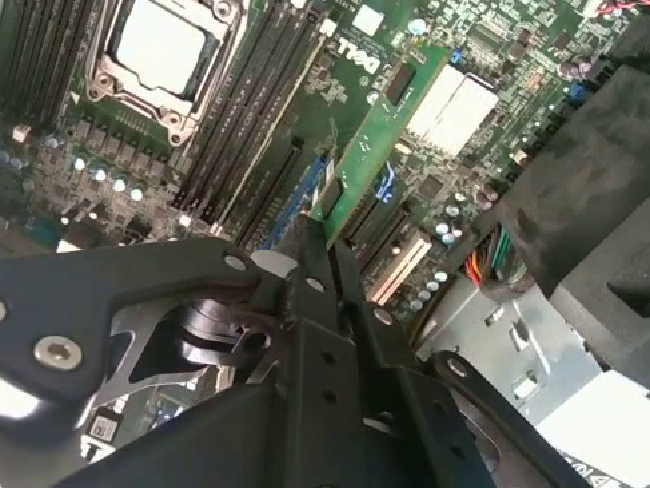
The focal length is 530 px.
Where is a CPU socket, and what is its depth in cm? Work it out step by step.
Pixel: (168, 38)
Opposite edges: (96, 33), (227, 69)
Size in pixels = √((227 - 96)² + (69 - 33)²) = 136 px
Real size ≈ 7.7 cm
Distance from the camera = focal length · real size / size in pixels = 530 · 7.7 / 136 = 30.0 cm
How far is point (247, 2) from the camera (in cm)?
28.8
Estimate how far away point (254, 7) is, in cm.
29.0
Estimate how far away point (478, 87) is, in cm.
29.3
